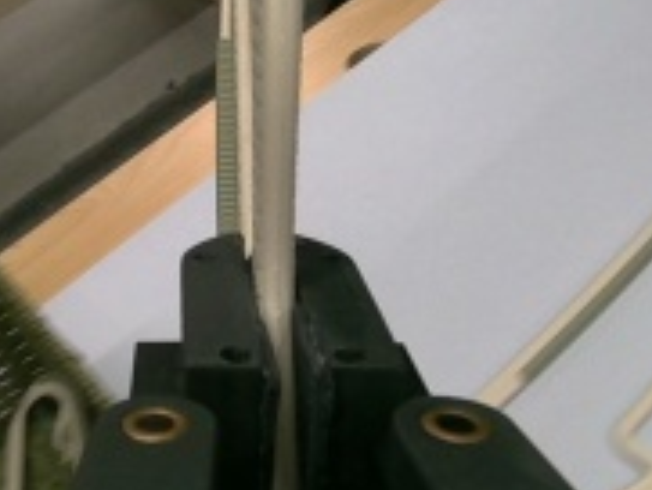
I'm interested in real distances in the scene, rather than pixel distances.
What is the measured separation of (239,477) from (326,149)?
0.487m

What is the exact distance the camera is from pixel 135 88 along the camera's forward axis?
175.4 cm

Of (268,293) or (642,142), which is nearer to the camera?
(268,293)

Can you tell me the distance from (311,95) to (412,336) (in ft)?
0.875

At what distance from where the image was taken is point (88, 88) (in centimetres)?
178.9

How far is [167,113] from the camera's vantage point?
5.460 feet

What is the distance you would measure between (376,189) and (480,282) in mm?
101

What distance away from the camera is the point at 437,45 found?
24.71 inches

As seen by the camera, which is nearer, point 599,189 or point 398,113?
point 599,189

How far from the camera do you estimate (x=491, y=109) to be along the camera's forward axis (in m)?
0.564

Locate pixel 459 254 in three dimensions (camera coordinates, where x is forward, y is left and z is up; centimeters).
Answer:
(47.6, -7.4, -0.5)

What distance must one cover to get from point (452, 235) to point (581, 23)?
232mm

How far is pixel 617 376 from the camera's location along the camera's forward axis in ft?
1.342

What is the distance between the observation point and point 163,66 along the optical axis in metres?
1.800

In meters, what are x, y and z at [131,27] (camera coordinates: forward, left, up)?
(1.950, 0.498, 0.558)

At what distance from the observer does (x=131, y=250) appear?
516 millimetres

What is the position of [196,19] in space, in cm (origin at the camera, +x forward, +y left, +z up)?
(192.1, 32.5, 55.9)

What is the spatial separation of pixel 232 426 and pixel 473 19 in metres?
0.609

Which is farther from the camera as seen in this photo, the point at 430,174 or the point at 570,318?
the point at 430,174

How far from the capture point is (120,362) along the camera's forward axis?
450mm

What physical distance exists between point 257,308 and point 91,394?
22.9 centimetres

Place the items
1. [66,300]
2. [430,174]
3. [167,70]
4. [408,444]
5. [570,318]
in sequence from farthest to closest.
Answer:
[167,70] > [430,174] > [66,300] > [570,318] > [408,444]

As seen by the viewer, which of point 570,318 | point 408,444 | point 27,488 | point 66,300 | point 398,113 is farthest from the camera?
point 398,113
